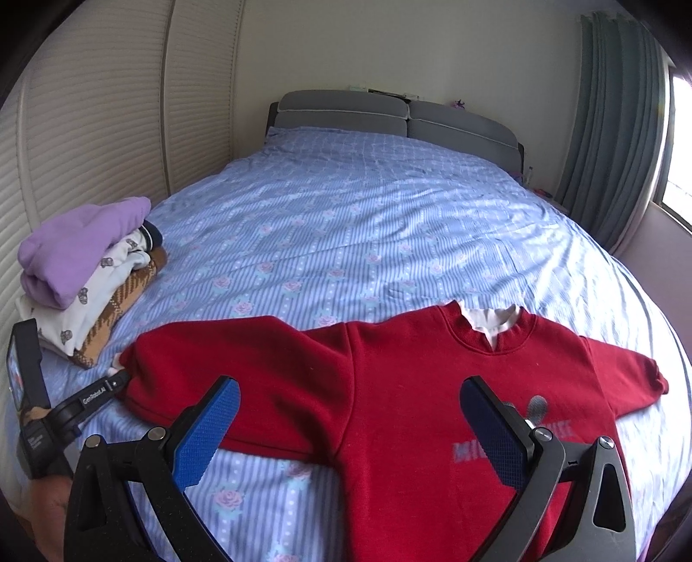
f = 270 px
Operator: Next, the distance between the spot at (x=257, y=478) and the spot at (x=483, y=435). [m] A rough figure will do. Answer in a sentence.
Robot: The 3D distance between the spot at (x=257, y=478) and the spot at (x=483, y=435) comes to 0.18 m.
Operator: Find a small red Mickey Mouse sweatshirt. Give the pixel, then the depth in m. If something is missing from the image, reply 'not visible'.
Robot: (x=411, y=389), 0.24 m
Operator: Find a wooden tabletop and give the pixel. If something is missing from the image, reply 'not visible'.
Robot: not visible
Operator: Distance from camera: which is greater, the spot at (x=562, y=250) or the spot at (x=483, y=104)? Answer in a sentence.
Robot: Out of the spot at (x=562, y=250) and the spot at (x=483, y=104), the one further from the camera is the spot at (x=483, y=104).
